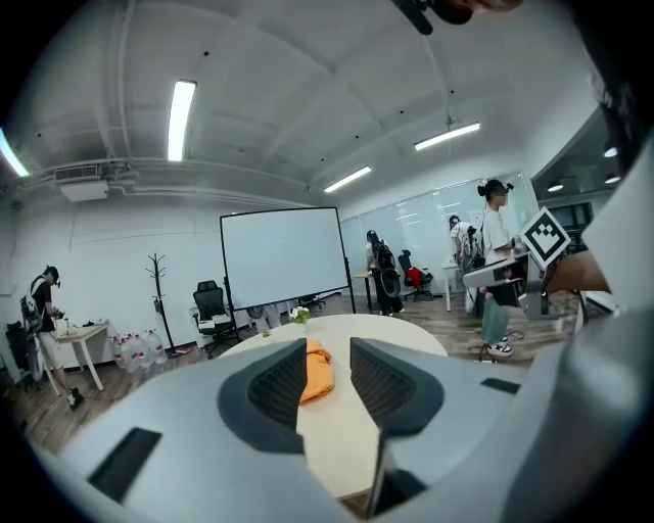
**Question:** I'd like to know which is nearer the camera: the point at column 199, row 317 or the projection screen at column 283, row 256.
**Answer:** projection screen at column 283, row 256

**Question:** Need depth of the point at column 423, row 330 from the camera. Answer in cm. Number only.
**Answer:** 60

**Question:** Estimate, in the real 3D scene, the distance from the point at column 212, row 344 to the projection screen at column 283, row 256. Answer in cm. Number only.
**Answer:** 228

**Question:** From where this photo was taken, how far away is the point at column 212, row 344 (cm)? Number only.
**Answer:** 213

